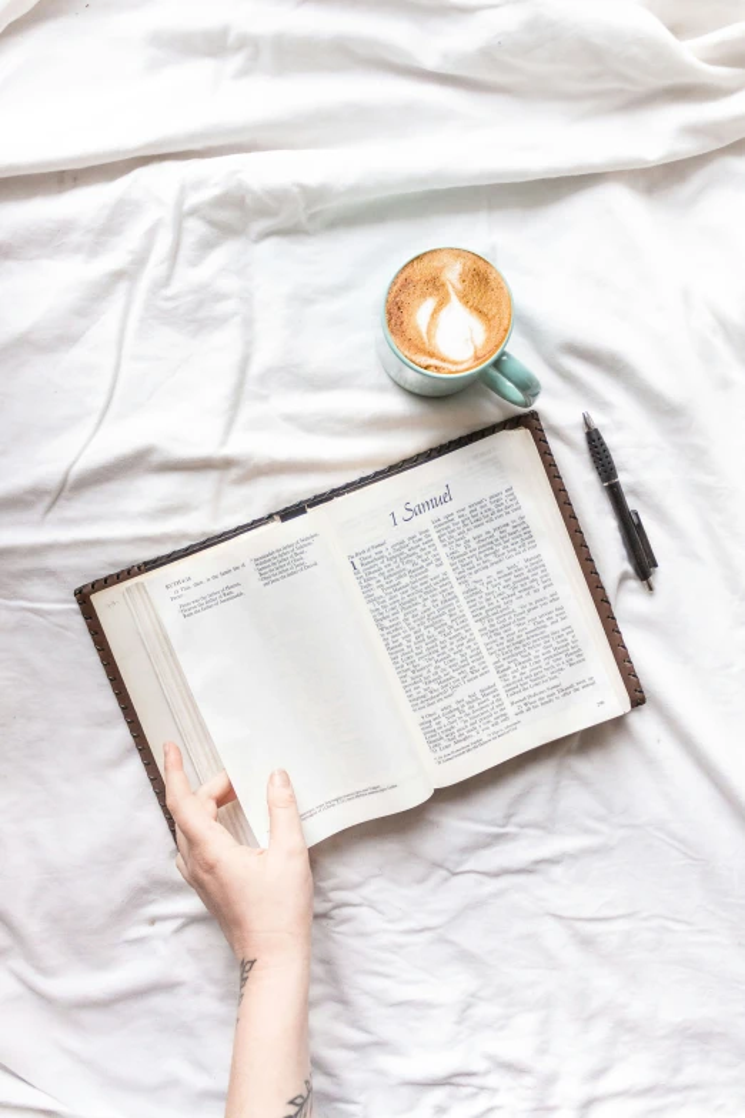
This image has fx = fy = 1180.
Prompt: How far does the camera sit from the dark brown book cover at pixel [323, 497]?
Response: 0.857 m

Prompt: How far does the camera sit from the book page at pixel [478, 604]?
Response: 0.869 m

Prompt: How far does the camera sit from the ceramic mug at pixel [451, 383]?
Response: 0.828 m

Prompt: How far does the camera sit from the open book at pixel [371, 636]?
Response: 0.862 m

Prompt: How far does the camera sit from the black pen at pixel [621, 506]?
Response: 0.877 m

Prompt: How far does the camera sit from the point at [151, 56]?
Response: 0.854 m

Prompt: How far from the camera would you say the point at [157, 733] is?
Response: 0.858 m

